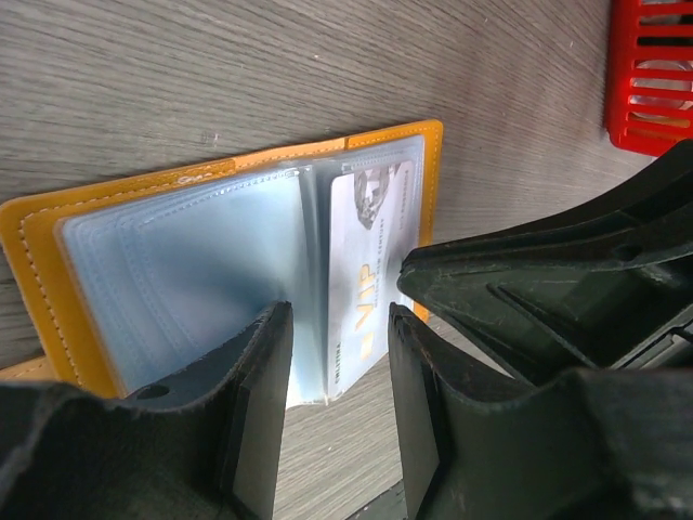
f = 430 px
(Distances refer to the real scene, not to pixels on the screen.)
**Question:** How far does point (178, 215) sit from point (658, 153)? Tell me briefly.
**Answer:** About 0.377 m.

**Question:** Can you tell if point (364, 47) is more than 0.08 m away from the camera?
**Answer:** Yes.

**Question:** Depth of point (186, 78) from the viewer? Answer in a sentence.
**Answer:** The camera is 0.111 m from point (186, 78).

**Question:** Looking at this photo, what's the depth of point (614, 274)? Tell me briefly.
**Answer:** Roughly 0.148 m.

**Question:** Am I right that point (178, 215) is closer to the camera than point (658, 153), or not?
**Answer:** Yes.

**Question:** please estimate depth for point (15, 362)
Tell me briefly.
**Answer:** Close to 0.101 m.

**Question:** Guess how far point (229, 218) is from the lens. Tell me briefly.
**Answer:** Maybe 0.129 m.

